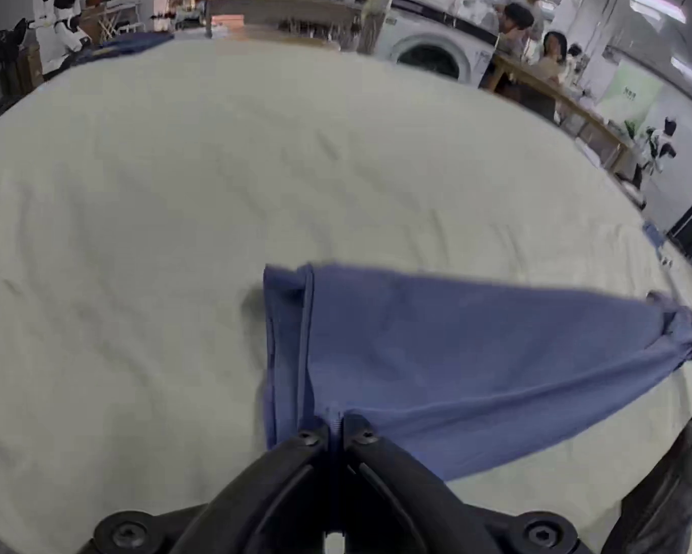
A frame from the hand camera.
the surface at <243, 58> z-depth = 47.9 centimetres
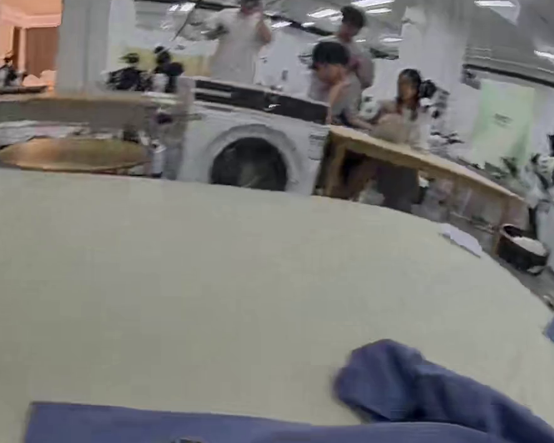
the surface at <355, 282> z-depth = 59.2 centimetres
